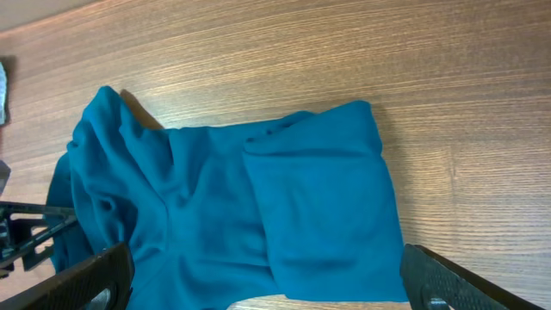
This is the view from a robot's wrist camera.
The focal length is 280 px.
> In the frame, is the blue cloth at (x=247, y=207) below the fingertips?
no
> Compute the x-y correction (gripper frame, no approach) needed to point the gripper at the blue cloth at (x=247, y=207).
2.9 cm to the left / 10.9 cm down
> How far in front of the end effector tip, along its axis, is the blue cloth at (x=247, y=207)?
18.2 cm
